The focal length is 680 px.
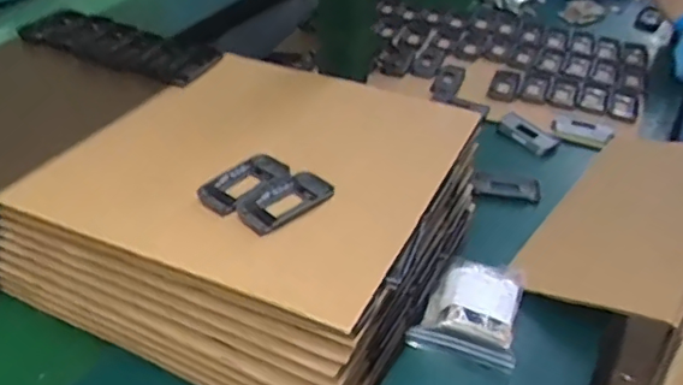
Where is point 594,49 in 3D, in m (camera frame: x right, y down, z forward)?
(0.365, -0.205, 0.988)

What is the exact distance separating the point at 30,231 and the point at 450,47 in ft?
2.113

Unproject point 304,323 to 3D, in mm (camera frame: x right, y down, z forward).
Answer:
(-24, 87, 456)

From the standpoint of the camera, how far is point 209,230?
0.515 meters

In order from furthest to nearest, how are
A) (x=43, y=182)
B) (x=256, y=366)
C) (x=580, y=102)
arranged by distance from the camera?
(x=580, y=102) → (x=43, y=182) → (x=256, y=366)

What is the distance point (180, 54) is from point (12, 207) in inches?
11.38

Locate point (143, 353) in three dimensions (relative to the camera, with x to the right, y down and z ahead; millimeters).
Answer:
(-161, 131, 556)

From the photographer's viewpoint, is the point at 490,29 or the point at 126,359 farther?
the point at 490,29

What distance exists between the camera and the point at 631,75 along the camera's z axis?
922 millimetres

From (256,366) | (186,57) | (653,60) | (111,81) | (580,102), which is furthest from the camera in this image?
(653,60)

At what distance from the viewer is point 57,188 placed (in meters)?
0.549

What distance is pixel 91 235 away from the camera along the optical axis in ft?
1.673

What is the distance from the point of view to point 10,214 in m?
0.541

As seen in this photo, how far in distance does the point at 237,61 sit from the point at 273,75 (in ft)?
0.135

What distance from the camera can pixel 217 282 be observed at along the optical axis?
474mm

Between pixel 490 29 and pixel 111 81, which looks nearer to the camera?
pixel 111 81

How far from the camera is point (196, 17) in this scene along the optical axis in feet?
5.016

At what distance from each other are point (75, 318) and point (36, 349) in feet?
0.143

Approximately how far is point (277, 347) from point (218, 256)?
0.077 m

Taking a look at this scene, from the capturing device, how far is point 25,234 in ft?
1.806

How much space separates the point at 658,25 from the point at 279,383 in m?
0.818

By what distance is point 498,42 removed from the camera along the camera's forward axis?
3.286ft

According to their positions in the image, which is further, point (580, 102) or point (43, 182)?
point (580, 102)
